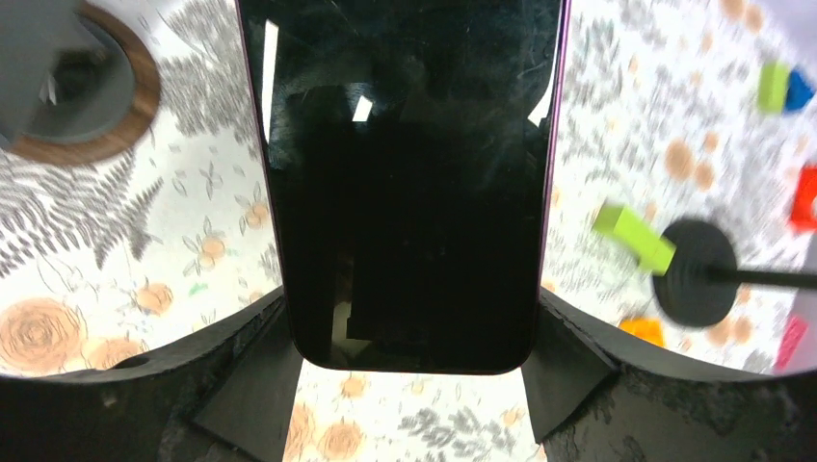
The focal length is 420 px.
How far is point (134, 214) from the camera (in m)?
0.243
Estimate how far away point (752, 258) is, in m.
0.461
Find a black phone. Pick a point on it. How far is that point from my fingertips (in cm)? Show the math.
Where the fingertips would meet: pixel (410, 287), depth ≈ 14.9 cm
Black phone: pixel (401, 84), depth ≈ 9.0 cm
Ahead = object depth − fingertip depth = 9.0 − 14.9 = -5.9 cm
Right of the fingertips ≈ -0.2 cm
Down from the fingertips ≈ -5.1 cm
Straight-line distance = √(ahead² + right² + down²) = √((-5.9)² + (-0.2)² + (-5.1)²) = 7.8 cm
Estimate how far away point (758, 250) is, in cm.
46.5
